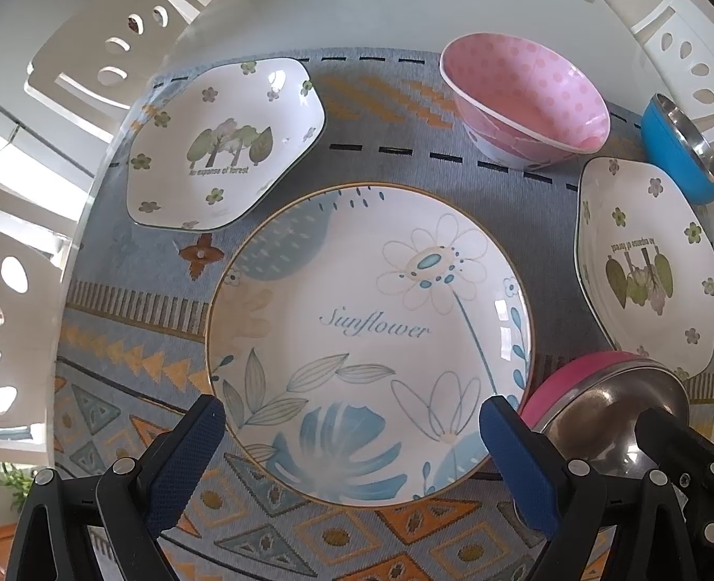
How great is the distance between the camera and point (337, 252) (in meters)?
0.194

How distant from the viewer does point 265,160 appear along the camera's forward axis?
0.214 meters

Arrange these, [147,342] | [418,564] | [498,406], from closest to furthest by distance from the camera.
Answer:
[498,406]
[418,564]
[147,342]

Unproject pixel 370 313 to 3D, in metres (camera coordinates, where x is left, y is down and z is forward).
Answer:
(-0.008, 0.013, 0.185)

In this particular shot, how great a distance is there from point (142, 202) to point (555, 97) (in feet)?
1.171

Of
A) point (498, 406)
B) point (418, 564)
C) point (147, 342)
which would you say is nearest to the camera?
point (498, 406)

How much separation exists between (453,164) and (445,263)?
7.5cm

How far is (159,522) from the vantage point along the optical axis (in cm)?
5.3

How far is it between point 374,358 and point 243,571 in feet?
0.609

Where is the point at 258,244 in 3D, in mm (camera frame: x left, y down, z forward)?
(63, -30, 201)

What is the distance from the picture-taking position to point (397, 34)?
0.778 ft

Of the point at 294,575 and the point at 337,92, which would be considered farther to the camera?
the point at 337,92

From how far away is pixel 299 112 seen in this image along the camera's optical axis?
221mm

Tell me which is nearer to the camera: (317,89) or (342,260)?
(342,260)

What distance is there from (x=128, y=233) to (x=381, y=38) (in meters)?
0.283

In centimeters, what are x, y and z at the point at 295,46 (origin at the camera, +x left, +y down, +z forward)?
(5.7, -23.7, 24.6)

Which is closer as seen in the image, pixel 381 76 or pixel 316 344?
pixel 316 344

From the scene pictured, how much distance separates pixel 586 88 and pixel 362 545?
1.284 ft

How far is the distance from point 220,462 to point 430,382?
0.469 feet

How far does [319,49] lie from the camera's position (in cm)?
24.0

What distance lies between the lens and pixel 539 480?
0.199 ft

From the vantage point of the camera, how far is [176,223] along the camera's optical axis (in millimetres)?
207

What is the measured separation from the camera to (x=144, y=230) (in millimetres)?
216
